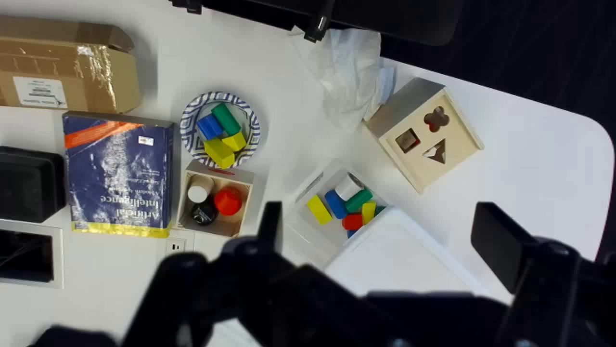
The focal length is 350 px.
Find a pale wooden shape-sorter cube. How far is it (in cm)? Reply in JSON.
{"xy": [424, 135], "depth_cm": 62.3}
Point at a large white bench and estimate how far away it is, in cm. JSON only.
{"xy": [539, 140], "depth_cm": 77.1}
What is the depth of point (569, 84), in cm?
165.2
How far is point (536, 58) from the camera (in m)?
1.599
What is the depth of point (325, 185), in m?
0.761
